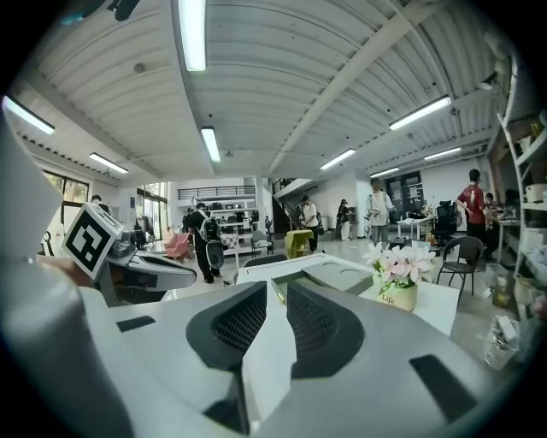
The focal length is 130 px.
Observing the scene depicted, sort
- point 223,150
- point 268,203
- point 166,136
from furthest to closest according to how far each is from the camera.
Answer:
point 268,203, point 223,150, point 166,136

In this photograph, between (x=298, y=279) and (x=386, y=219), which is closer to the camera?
(x=298, y=279)

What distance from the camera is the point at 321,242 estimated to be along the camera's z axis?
481.3 cm

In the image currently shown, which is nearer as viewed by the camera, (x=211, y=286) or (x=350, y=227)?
(x=211, y=286)

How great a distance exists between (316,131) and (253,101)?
150.9 centimetres

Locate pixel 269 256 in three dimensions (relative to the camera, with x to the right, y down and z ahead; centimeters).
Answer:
(-3.3, 24.8, 86.6)

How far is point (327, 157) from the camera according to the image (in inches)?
147.63

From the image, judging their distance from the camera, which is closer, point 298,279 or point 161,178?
point 298,279

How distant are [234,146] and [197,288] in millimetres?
3129

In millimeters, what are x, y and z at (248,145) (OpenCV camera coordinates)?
(-634, -1795, 2867)

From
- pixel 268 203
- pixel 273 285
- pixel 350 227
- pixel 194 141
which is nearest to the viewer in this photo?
pixel 273 285

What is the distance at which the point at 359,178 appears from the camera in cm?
455.4

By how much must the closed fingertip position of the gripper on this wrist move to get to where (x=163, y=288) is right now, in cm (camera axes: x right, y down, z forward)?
(-14.8, 4.3, 3.0)

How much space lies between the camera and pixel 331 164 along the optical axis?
3284 millimetres

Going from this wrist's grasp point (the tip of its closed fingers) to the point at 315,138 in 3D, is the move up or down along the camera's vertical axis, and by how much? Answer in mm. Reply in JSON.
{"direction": "up", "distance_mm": 1982}

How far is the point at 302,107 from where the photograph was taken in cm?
175.5

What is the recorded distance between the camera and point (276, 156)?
139.84 inches

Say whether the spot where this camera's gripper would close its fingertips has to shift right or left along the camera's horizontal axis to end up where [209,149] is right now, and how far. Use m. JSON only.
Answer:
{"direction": "left", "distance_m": 1.272}

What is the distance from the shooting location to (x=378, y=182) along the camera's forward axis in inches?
81.86

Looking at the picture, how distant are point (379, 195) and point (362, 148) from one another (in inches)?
73.77

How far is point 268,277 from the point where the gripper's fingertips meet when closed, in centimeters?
54.7

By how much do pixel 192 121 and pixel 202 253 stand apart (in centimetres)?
220.4

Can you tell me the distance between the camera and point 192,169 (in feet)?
11.970

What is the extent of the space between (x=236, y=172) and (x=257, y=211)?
5.306ft

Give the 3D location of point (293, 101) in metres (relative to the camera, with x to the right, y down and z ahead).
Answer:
(0.304, -1.883, 1.627)

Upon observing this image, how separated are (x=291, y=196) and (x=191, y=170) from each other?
170.71 inches

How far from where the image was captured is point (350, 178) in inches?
184.74
